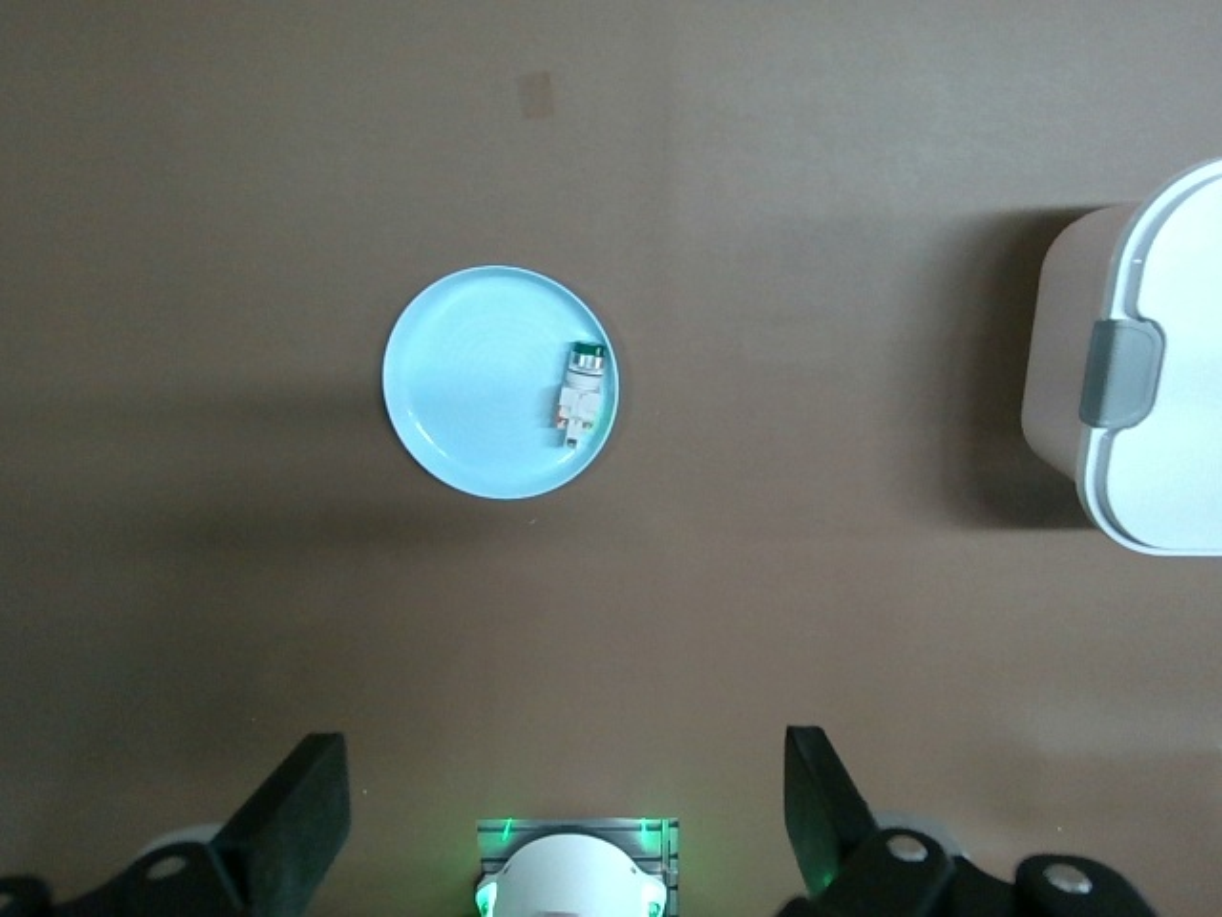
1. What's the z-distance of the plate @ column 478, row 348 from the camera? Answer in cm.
around 58.7 cm
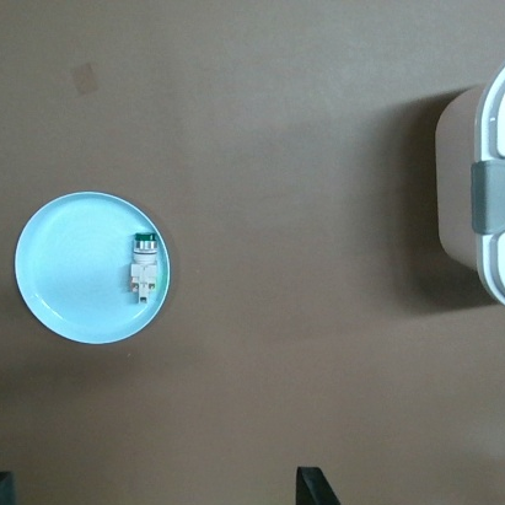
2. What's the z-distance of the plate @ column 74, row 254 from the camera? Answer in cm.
around 57.8 cm
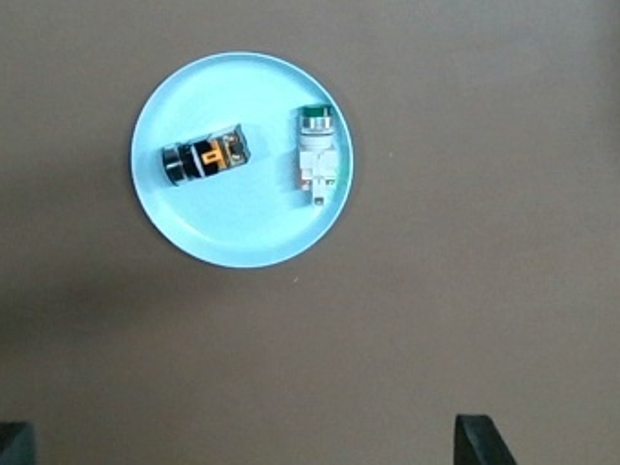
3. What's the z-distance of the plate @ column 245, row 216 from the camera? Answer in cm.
around 61.8 cm
